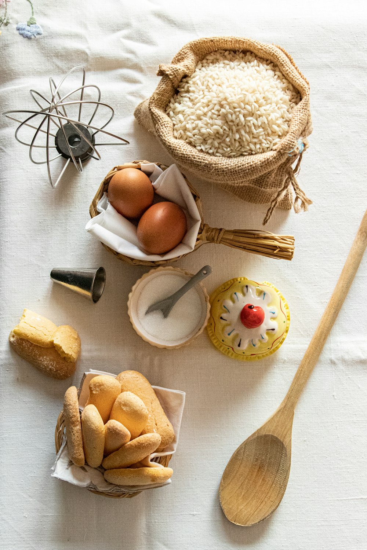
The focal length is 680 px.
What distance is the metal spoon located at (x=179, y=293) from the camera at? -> Maybe 784 millimeters.
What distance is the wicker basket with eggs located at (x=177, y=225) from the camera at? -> Maybe 756 millimeters.
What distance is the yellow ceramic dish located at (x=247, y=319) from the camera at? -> Maybe 781 millimeters.
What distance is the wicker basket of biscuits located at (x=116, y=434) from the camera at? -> Maybe 718 millimeters.
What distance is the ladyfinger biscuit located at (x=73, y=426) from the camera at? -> Maybe 725 millimeters.
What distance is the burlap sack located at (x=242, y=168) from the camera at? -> Maybe 721 millimeters.
